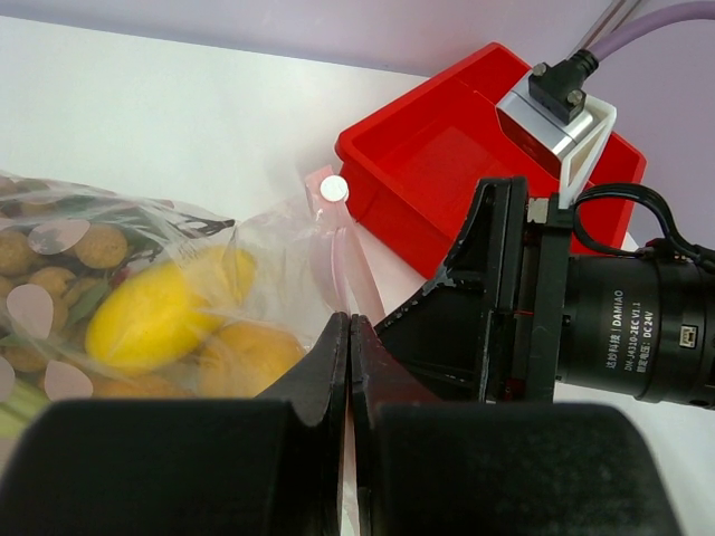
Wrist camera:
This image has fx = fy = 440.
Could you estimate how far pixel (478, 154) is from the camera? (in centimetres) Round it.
around 62 centimetres
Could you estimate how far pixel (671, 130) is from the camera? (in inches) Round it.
around 26 inches
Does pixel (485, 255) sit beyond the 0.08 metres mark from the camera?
yes
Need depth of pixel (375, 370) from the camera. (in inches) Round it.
around 4 inches
